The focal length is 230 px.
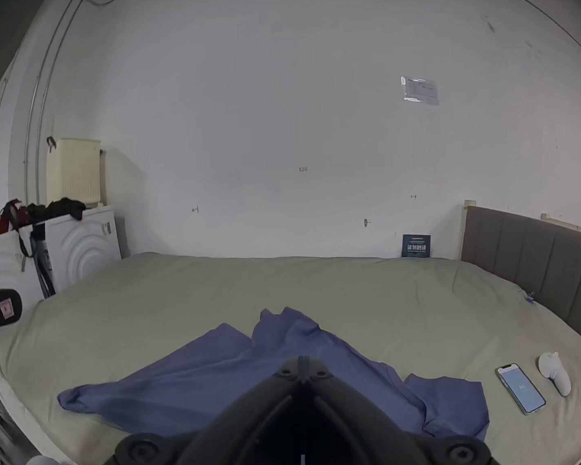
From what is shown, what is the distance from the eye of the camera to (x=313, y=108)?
1.136m

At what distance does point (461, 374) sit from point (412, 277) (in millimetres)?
550

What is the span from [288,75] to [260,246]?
989 millimetres

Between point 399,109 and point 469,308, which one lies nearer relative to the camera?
point 469,308

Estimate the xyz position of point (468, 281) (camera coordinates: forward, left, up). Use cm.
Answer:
(73.3, -71.7, -17.8)

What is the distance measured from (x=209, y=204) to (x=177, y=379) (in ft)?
3.508

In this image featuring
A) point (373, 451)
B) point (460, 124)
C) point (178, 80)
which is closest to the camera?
point (373, 451)

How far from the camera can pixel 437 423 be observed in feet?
0.704

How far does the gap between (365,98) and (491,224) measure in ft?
2.972

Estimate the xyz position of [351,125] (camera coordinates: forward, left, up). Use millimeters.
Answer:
(1129, -315, 575)

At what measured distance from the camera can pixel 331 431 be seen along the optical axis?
0.058m

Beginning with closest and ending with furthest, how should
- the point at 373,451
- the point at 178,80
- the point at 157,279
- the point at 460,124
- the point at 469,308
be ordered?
1. the point at 373,451
2. the point at 469,308
3. the point at 157,279
4. the point at 460,124
5. the point at 178,80

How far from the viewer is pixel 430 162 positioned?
1.101m

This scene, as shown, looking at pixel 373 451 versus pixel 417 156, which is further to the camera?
pixel 417 156

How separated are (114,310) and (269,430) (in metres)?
0.828

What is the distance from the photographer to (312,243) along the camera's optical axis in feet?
4.126

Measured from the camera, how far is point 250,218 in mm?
1277

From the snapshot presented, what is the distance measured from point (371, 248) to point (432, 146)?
689mm

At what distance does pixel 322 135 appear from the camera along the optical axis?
1157mm

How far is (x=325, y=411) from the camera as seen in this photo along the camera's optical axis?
62mm

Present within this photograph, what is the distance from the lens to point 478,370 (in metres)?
0.315

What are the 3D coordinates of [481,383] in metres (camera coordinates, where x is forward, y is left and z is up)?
(0.283, -0.381, -0.291)

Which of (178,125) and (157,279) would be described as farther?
(178,125)
